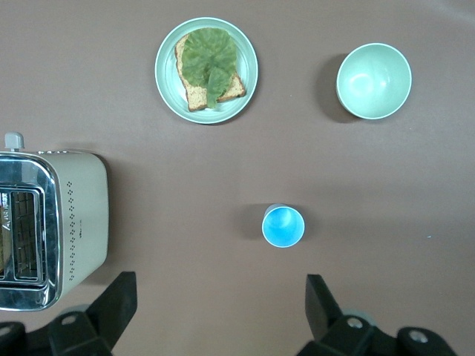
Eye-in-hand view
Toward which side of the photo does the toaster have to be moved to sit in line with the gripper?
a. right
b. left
a
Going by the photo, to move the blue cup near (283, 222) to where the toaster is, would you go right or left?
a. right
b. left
b
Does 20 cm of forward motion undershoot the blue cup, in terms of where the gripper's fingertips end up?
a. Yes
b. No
a
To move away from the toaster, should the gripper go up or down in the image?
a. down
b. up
a
